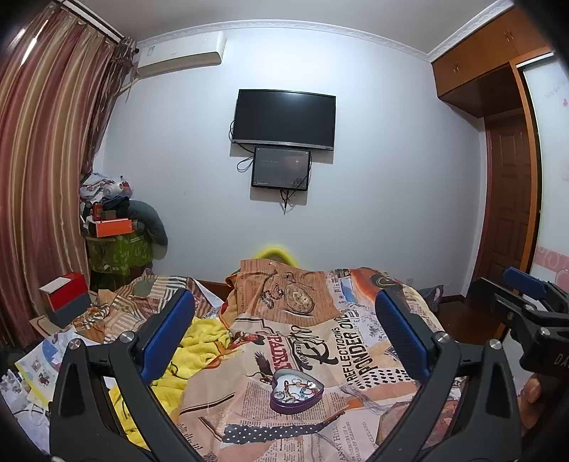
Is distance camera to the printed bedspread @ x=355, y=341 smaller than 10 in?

no

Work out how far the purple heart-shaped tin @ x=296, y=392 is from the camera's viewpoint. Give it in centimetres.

Maybe 31.9 cm.

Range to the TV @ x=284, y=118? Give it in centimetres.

Looks like 143.7 cm.

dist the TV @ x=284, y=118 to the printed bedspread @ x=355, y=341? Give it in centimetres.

Somewhere around 145.2 cm.

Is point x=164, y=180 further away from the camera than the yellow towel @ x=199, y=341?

yes

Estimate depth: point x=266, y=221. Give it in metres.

1.634 m or so.

